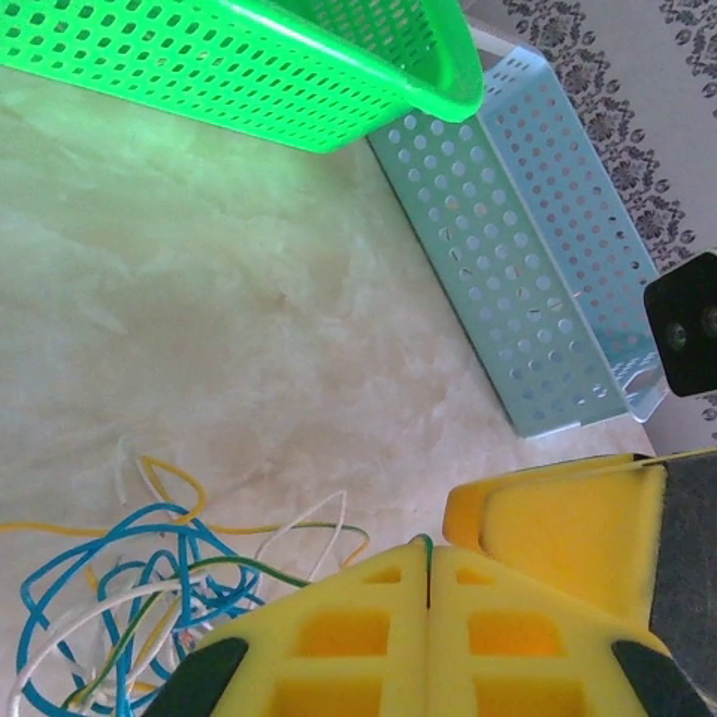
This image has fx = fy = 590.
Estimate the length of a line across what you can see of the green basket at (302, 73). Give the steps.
Physical size ~ 21.8 cm
Opposite edges: (42, 76), (481, 76)
Apparent size = 481 - 42 = 439 px
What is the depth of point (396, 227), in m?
0.392
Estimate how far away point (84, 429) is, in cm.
20.2
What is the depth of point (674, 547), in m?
0.113
